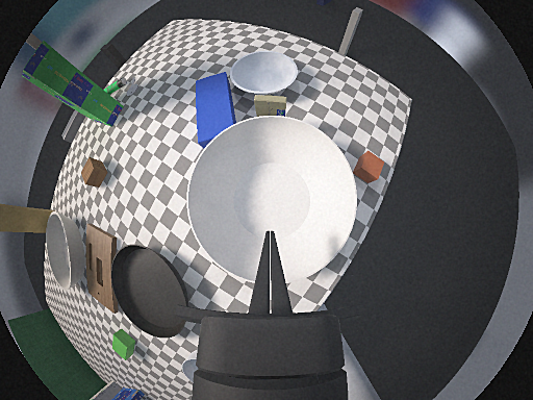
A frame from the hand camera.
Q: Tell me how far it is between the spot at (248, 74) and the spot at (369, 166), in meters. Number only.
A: 0.191
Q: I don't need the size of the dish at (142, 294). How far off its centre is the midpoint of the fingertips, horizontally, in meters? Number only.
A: 0.178
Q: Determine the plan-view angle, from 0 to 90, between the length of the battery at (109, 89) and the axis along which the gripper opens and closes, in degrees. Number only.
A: 8
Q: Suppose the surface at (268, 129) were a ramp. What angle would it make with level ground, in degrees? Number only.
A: 54
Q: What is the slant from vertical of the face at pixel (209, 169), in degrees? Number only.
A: 38
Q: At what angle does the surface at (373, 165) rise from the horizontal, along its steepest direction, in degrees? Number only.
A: 0
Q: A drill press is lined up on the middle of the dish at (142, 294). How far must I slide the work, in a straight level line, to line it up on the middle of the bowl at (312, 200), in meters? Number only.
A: 0.194
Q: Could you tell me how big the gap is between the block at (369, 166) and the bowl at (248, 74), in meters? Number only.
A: 0.115
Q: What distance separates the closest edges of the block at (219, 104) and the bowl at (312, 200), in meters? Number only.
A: 0.008
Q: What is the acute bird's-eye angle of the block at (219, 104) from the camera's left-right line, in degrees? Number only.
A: 78
